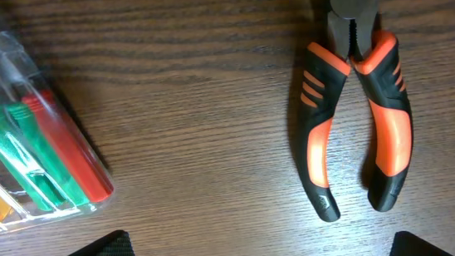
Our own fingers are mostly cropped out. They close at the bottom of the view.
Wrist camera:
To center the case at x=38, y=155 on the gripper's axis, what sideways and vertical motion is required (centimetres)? 9.8 centimetres left and 1.8 centimetres up, roughly.
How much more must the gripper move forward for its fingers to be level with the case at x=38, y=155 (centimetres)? Roughly 3.3 centimetres.
